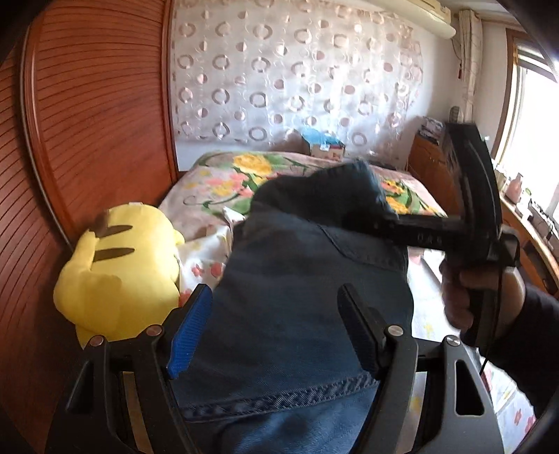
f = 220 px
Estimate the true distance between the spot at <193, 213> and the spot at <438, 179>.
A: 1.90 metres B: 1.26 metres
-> A
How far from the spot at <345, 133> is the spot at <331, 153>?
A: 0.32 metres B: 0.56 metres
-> A
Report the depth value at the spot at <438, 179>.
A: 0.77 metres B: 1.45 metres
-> B
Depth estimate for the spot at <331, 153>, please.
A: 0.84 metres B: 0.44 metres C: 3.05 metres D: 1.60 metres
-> D
